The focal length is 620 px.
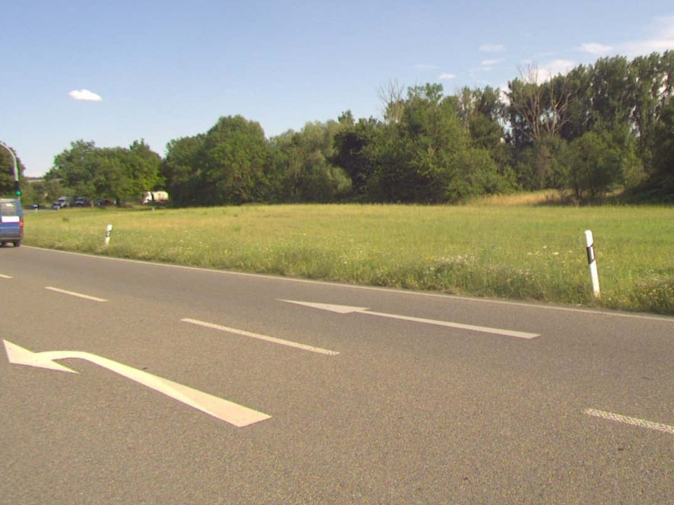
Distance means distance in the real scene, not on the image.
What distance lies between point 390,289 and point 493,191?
58.1 m

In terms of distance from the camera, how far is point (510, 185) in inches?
2666

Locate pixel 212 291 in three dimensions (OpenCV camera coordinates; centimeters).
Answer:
(-224, 68, 1211)

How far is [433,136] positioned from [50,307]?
59.4 meters

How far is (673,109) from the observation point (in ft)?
130

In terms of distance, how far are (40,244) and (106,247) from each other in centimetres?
809

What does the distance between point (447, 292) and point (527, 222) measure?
17.8 metres

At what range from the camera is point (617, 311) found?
7.93m

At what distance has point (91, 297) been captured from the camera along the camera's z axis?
11.7m

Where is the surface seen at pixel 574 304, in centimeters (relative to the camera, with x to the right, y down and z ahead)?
(342, 74, 861)

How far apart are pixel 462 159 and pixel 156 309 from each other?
53.2 meters

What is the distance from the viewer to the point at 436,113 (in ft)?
219

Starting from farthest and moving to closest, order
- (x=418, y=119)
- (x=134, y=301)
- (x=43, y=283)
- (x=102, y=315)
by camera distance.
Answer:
(x=418, y=119)
(x=43, y=283)
(x=134, y=301)
(x=102, y=315)

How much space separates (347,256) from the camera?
1539 cm

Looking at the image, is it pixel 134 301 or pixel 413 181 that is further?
pixel 413 181

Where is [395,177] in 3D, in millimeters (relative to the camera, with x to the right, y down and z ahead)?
(6802, -8299, 70449)

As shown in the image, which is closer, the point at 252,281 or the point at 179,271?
the point at 252,281

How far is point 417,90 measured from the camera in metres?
67.8

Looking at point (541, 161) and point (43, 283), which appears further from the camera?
point (541, 161)

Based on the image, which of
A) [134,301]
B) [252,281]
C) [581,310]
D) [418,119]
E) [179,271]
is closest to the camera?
[581,310]

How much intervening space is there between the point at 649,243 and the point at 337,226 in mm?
15370

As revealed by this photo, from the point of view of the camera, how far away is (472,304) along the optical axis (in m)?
9.05

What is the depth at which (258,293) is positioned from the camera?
37.0 ft
